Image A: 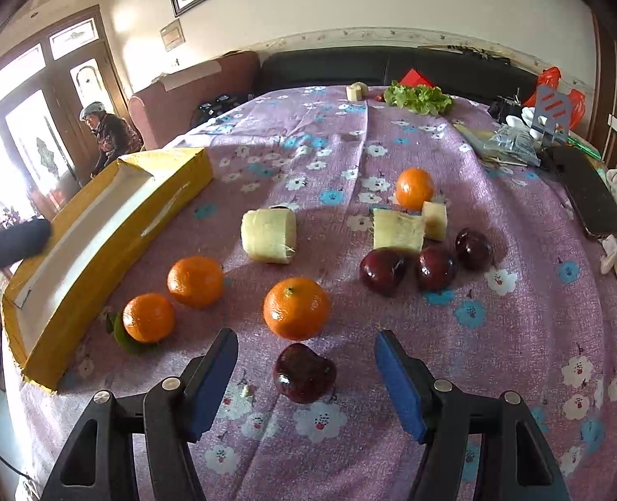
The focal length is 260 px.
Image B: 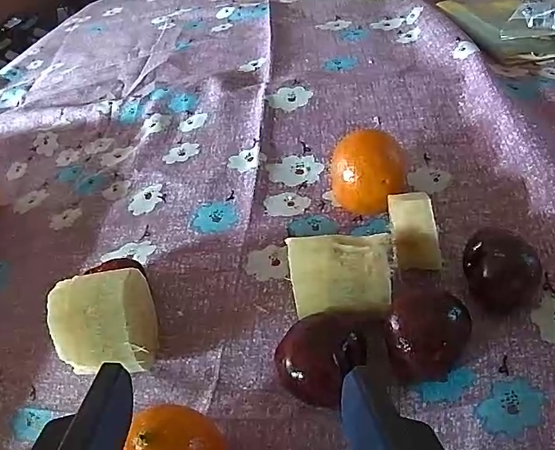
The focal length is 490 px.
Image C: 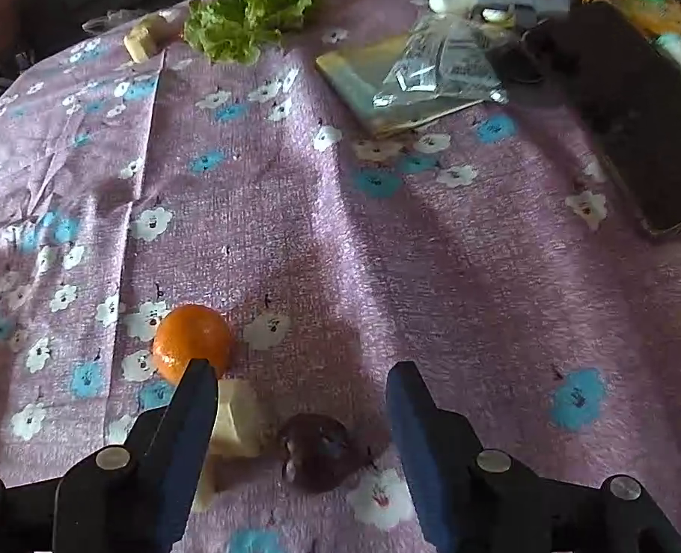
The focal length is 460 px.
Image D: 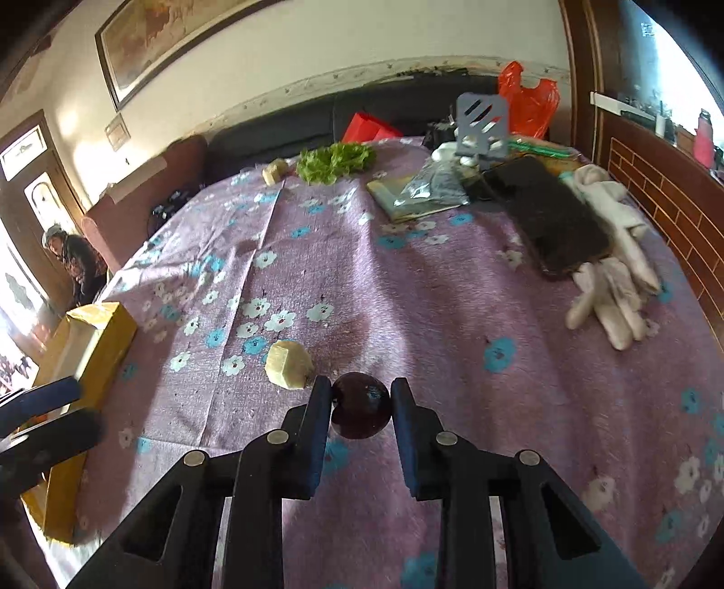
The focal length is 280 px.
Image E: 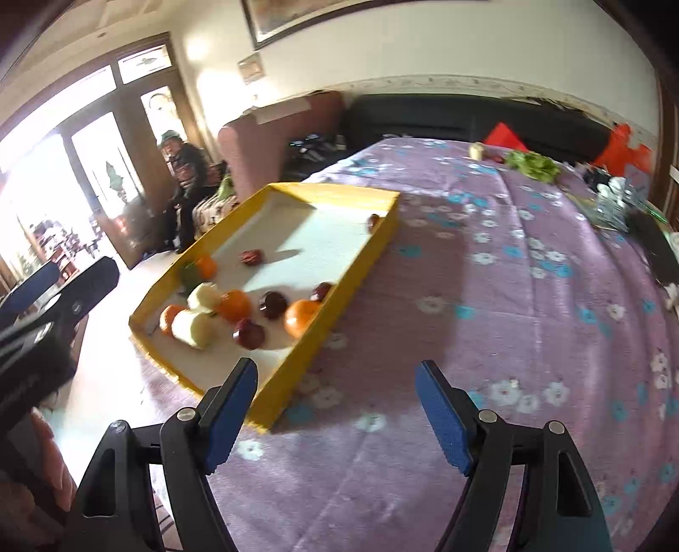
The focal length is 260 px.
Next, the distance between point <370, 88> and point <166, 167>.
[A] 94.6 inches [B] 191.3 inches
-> A
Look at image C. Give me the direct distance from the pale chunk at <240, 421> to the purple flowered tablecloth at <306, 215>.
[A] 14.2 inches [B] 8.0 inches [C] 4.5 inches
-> C
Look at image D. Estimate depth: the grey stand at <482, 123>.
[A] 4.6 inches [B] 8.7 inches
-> B
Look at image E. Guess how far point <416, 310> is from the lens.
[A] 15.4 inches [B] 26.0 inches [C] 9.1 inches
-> C
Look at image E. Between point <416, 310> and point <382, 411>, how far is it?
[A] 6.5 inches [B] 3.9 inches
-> B
